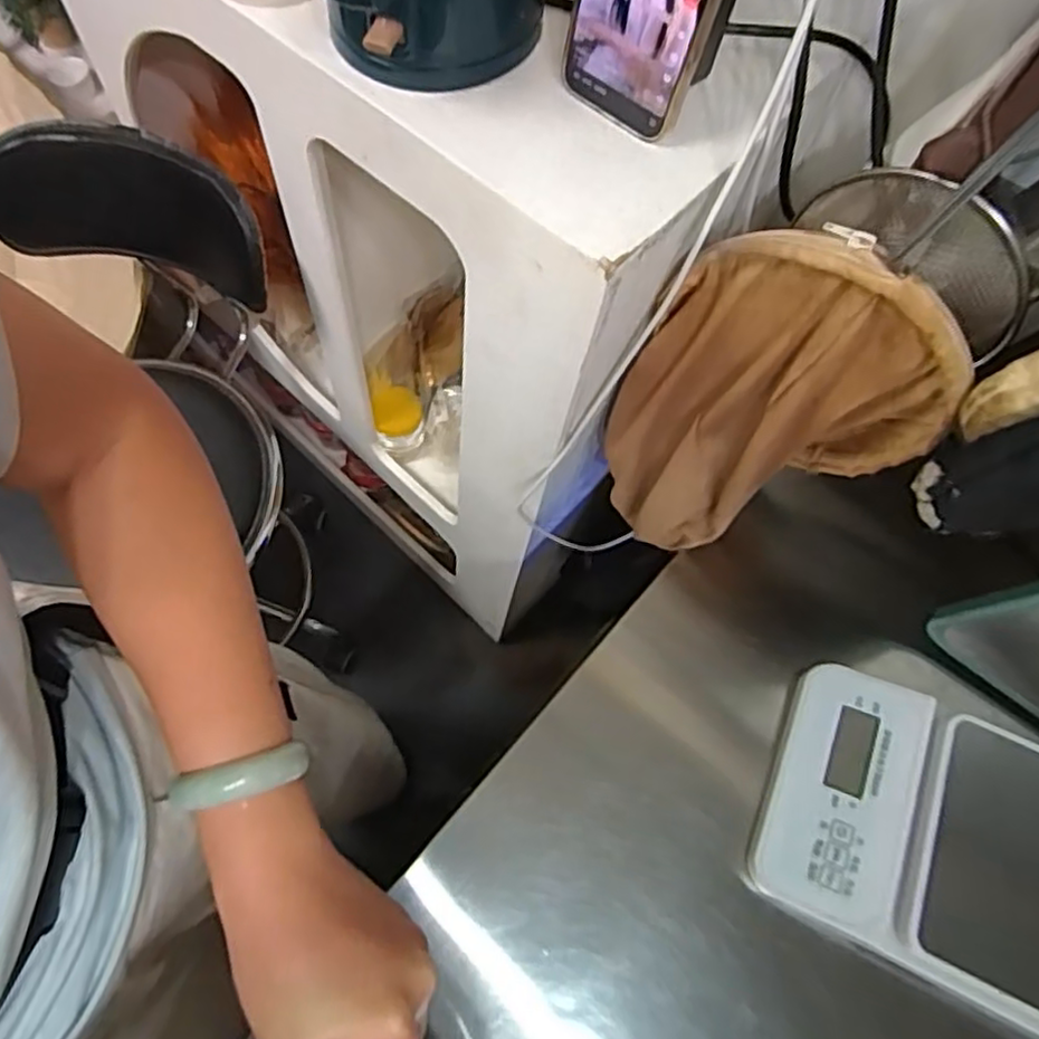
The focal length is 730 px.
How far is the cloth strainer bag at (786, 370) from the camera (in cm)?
49.1
